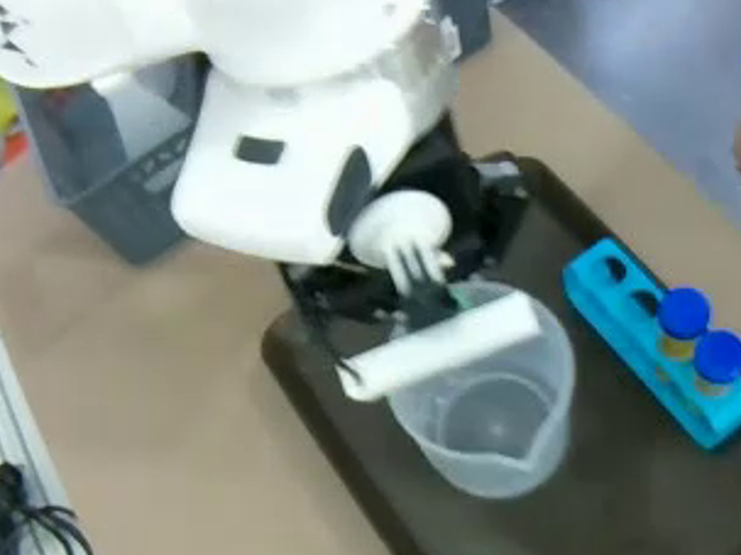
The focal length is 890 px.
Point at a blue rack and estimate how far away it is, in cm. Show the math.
Location: (610, 289)
Opposite edges: (581, 255), (739, 429)
Size in pixels = sqrt((739 - 581)**2 + (429 - 255)**2) = 235 px
Physical size ~ 17.4 cm
Distance from the camera = focal length * physical size / size in pixels = 890 * 17.4 / 235 = 65.9 cm
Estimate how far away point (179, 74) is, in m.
0.889
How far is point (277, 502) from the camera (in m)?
0.681
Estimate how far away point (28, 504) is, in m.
0.859
